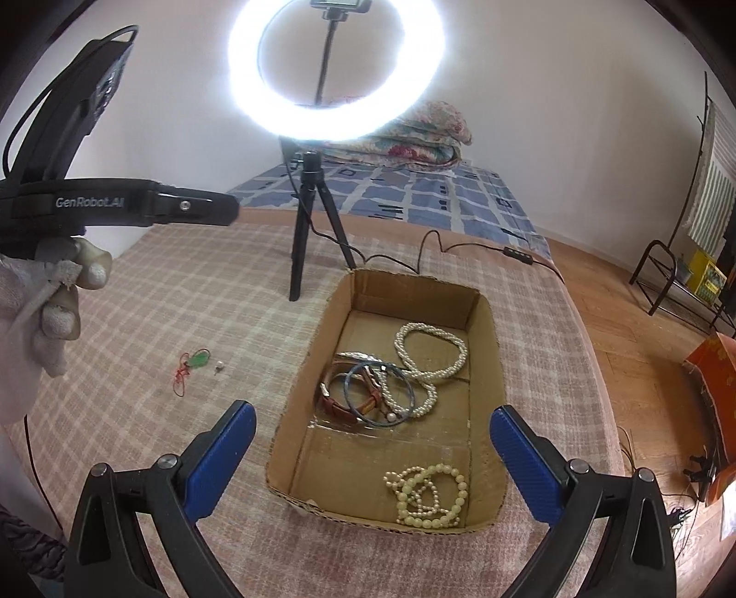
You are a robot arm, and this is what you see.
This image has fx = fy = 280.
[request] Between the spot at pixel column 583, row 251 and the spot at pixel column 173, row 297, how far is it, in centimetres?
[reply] 206.0 cm
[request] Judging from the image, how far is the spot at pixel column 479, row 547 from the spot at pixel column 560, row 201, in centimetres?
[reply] About 180.7 cm.
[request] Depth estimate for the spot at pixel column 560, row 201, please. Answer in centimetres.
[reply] The depth is 132.0 cm.
